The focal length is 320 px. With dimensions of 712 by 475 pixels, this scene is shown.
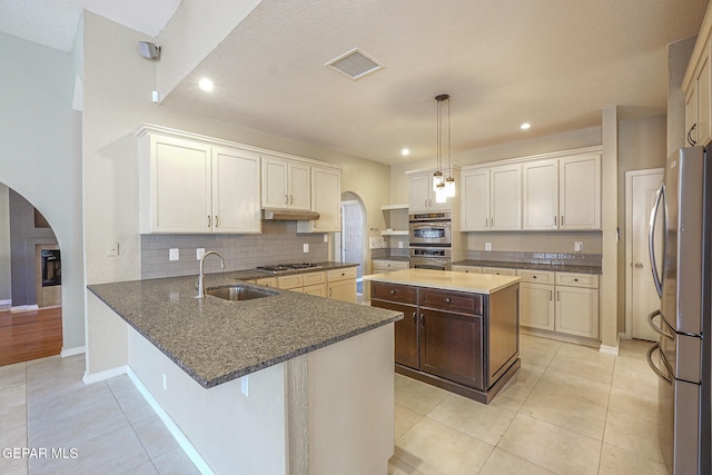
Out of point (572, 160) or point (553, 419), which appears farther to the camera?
point (572, 160)

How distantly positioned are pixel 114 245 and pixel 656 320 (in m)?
6.02

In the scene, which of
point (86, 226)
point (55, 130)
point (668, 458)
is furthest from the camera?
point (55, 130)

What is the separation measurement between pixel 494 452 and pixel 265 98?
3.51 metres

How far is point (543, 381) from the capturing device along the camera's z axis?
298cm

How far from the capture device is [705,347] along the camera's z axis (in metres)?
1.55

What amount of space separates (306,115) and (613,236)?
3.70m

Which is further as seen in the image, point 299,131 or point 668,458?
point 299,131

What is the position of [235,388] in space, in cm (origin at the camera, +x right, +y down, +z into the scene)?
(-59, 74, 159)

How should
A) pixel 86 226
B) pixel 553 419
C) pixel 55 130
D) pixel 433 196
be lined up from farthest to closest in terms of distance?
pixel 433 196, pixel 55 130, pixel 86 226, pixel 553 419

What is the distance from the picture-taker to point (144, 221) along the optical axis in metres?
3.15

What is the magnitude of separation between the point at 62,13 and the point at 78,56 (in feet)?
1.13

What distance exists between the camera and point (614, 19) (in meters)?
2.08

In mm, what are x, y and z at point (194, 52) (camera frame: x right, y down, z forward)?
(-1318, -1503, 2629)

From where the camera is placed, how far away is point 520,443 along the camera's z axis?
6.92 feet

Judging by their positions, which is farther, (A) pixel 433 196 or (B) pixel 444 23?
(A) pixel 433 196

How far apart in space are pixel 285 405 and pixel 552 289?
3.93 metres

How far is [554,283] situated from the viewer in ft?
13.3

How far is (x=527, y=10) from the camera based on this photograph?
197cm

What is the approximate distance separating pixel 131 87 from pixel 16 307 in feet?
16.4

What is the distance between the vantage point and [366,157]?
5859 mm

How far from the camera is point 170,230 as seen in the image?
3.16 meters

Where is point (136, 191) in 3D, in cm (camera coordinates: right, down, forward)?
(-218, -45, 321)
